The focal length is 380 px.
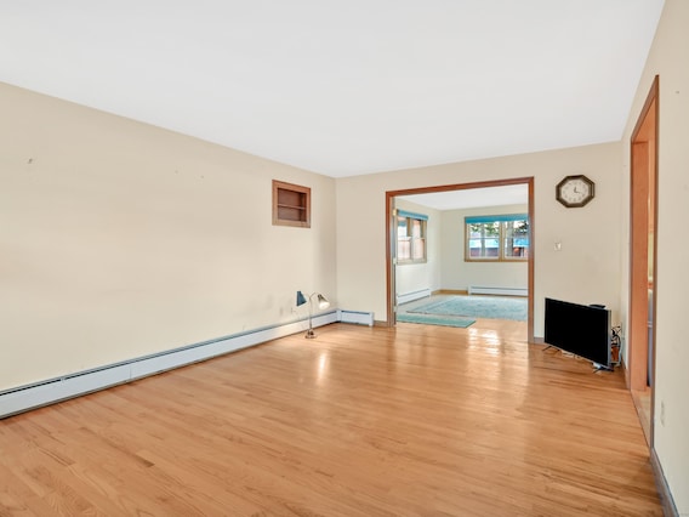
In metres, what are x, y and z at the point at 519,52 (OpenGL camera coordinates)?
(1.16, 1.37, -2.57)

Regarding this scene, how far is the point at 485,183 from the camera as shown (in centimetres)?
544

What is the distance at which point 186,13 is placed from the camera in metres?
2.07

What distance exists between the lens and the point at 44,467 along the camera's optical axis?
7.09 ft

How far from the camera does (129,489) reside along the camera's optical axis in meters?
1.96

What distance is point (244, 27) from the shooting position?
222cm

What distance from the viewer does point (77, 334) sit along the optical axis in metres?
3.26

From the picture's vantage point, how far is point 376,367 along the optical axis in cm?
414

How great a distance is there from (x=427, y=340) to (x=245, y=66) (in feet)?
13.7

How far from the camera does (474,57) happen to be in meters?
2.62

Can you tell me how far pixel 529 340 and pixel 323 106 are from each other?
4.02m

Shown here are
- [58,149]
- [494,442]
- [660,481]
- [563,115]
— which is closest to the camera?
[660,481]

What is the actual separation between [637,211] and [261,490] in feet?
11.9

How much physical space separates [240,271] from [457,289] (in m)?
7.78

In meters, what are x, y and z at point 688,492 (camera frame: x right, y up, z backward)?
(1.36, -0.93, -1.56)

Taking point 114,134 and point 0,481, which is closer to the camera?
point 0,481

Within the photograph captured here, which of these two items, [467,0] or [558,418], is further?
[558,418]

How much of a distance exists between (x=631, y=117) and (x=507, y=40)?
203 cm

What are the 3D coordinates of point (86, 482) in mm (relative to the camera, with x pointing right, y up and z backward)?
(-1419, -1230, -2023)

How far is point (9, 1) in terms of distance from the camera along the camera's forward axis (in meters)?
1.96

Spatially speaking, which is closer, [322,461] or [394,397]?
[322,461]

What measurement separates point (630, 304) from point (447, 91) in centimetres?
247

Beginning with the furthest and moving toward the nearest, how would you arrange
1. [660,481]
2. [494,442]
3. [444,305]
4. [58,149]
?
[444,305] → [58,149] → [494,442] → [660,481]
